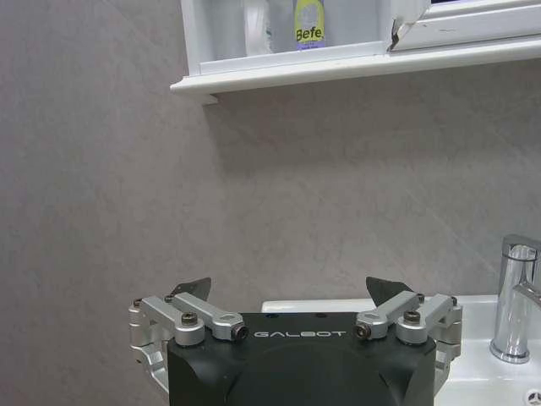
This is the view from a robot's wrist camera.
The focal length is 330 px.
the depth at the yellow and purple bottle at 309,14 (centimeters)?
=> 46.4 cm
